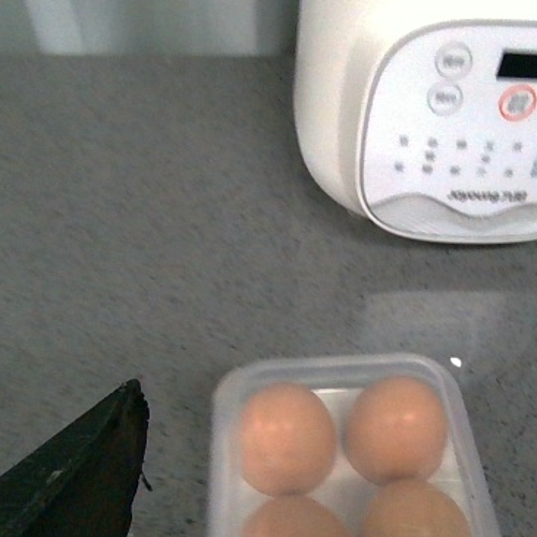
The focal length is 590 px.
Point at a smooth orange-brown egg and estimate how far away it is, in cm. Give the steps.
Pixel: (396, 426)
Opposite edges: (396, 376), (396, 479)
Apparent span = 479 - 376 = 103 px
Real span ~ 3.9 cm
Depth = focal length * real span / apparent span = 590 * 3.9 / 103 = 22.3 cm
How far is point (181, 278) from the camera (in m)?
0.342
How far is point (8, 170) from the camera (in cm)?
40.2
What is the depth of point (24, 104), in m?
0.460
